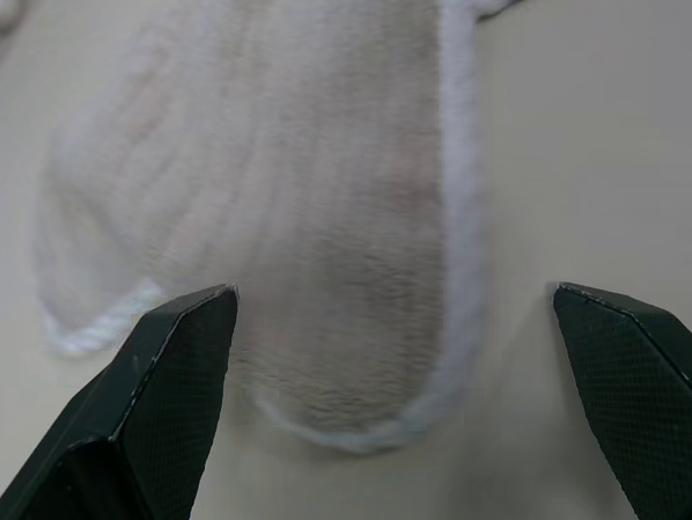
(1) Tell me the distance between the camera and point (678, 466).
Solution: 6.2 cm
(2) What is the depth value of point (553, 407)?
Solution: 9.4 cm
(3) How far away from the viewer does point (259, 346) sit?
Solution: 11.8 cm
(4) What's the length of the vector from point (678, 466) to point (133, 307)?
Solution: 16.3 cm
(5) What distance is point (462, 16) from the camera at?
Solution: 12.6 cm
(6) Does the camera see point (416, 160) from a shorter distance than point (133, 307)? True or false?
Solution: true
(7) how far away is point (366, 236) from the camera in this shot
Solution: 11.3 cm
(8) how far apart point (366, 236) and point (553, 407)
Solution: 5.6 cm
